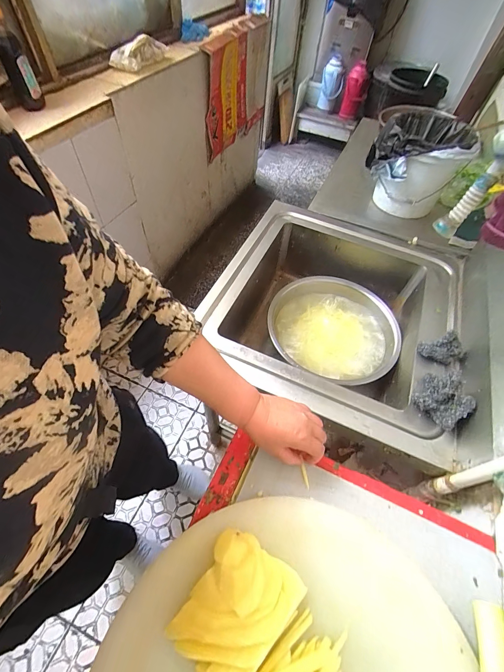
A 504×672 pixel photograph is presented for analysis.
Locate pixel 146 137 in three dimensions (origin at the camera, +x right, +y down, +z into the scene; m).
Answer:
(-0.466, -0.879, 1.349)

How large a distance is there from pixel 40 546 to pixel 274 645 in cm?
27.1

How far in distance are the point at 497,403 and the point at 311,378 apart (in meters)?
0.303

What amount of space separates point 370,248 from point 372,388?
0.391m

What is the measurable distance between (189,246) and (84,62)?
2.785 ft

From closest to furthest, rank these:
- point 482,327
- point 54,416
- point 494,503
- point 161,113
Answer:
point 54,416 → point 494,503 → point 482,327 → point 161,113

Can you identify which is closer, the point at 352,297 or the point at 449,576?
the point at 449,576

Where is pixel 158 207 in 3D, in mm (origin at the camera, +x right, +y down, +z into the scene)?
(-461, -636, 1508)

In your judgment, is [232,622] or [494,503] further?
[494,503]

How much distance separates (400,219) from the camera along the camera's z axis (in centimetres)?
93.2

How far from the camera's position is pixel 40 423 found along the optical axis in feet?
0.660

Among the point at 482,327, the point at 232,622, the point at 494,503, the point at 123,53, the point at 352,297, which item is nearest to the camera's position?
the point at 232,622

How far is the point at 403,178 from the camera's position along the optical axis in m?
0.821

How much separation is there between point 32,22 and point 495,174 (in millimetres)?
1251

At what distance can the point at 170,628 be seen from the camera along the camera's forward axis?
32.8 centimetres

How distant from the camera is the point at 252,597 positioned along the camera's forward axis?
1.059 feet

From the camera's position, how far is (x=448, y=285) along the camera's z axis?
79.4cm

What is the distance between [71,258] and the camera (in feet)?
0.654

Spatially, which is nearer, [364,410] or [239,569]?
[239,569]

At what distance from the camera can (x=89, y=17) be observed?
42.47 inches

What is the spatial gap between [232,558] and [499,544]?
37.6 cm

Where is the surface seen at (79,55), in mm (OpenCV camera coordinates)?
(-567, -922, 1000)

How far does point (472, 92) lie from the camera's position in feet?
5.383
